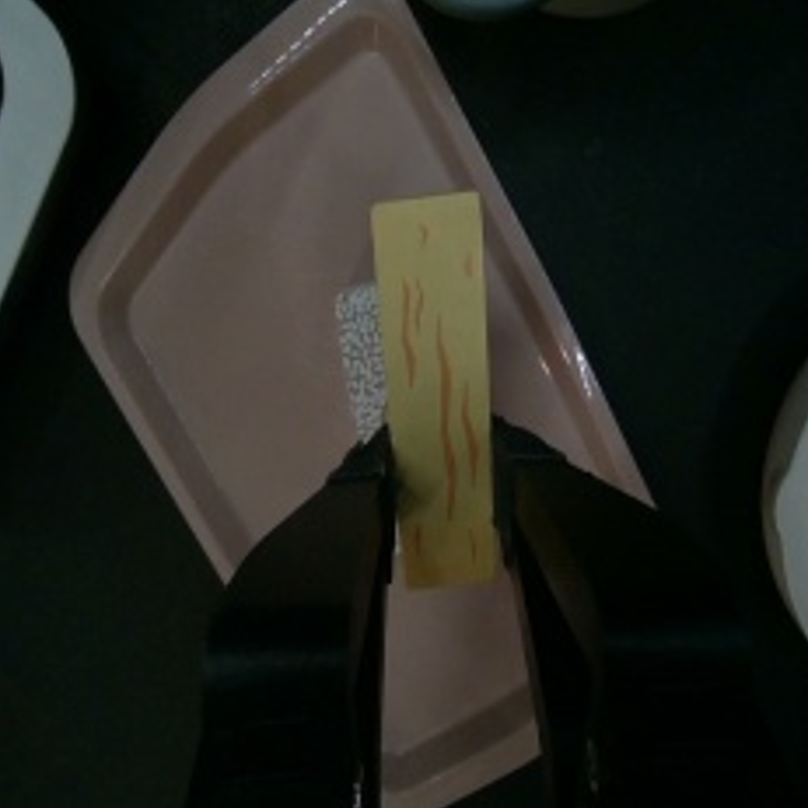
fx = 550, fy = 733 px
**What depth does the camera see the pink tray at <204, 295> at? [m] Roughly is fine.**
about 0.20 metres

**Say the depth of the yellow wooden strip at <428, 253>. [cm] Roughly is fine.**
about 12 centimetres

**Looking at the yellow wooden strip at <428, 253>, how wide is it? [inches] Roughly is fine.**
about 1 inch

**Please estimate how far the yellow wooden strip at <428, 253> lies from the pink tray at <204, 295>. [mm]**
about 113 millimetres

